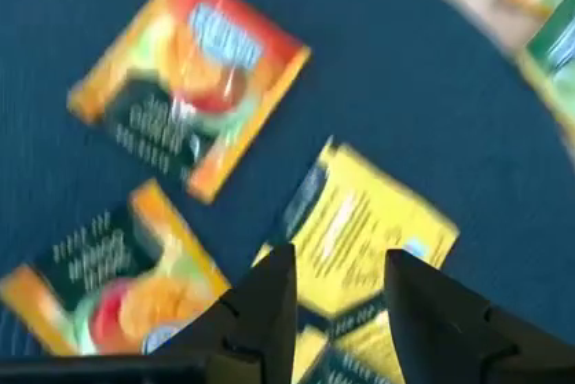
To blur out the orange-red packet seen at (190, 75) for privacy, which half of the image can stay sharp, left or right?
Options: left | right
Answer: right
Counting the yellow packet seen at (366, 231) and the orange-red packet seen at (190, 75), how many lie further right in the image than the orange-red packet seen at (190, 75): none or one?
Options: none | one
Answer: one
